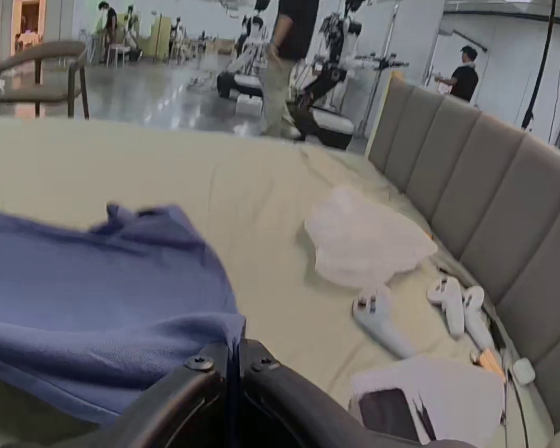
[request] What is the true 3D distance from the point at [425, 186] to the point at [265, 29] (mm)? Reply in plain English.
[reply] distance from the point at [425, 186] to the point at [265, 29] is roughly 3704 millimeters
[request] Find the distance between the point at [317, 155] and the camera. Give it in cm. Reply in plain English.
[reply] Measured from the camera, the point at [317, 155] is 106.8 centimeters away.
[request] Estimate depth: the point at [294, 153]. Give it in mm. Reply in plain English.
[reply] The z-distance from the camera to the point at [294, 153] is 1036 millimeters.
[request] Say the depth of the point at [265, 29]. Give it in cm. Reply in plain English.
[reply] The estimated depth of the point at [265, 29] from the camera is 350.3 centimeters.
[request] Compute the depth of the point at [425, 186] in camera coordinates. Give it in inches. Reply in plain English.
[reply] From where the picture was taken, the point at [425, 186] is about 32.6 inches away.
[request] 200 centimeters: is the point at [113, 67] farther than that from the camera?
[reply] Yes
